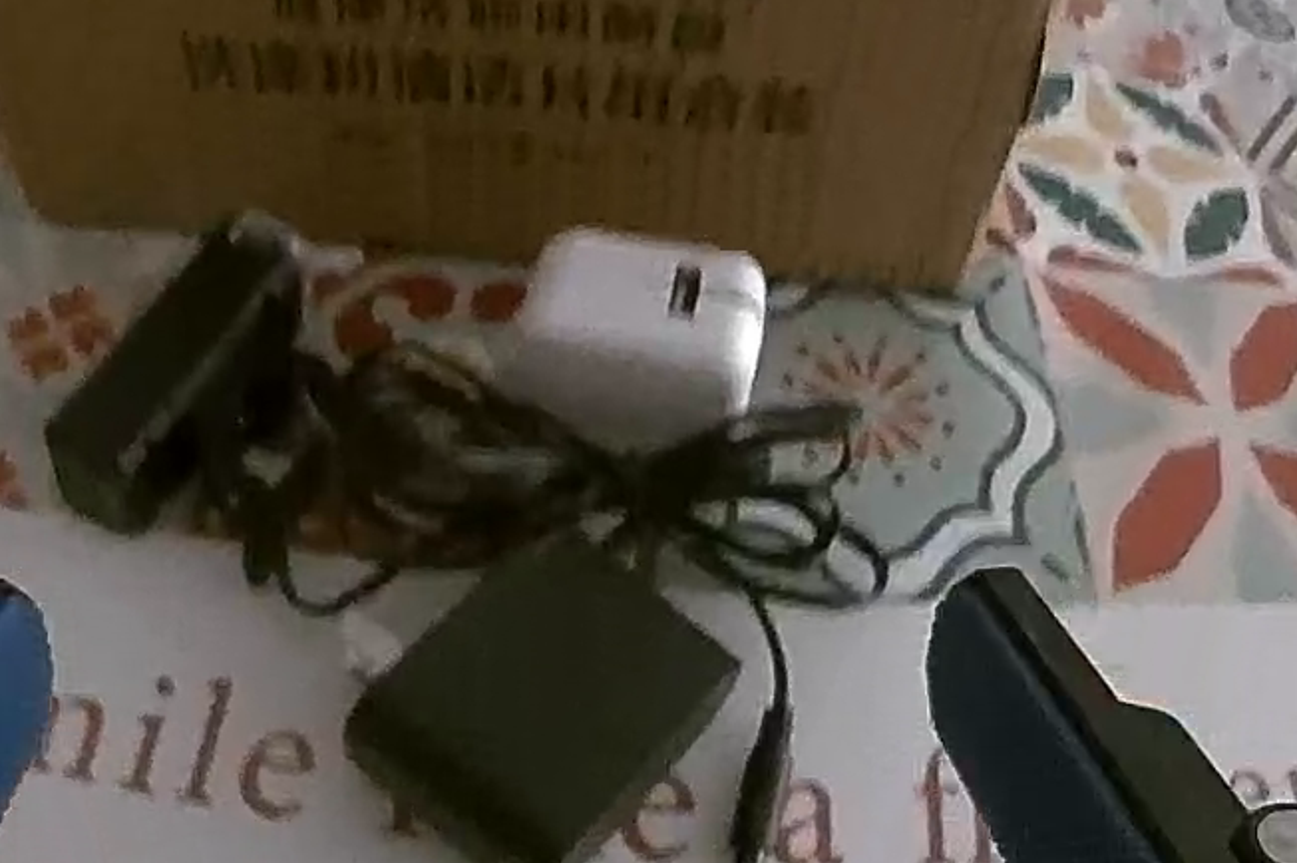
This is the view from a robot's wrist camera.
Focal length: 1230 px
Scanning upward from the bottom edge of the image, which of the black square adapter seen at (526,726) or the white plug adapter seen at (637,341) do you hit last?
the white plug adapter
Which has less clearance from the photo's top edge, the white plug adapter seen at (637,341) or the black square adapter seen at (526,726)?
the white plug adapter
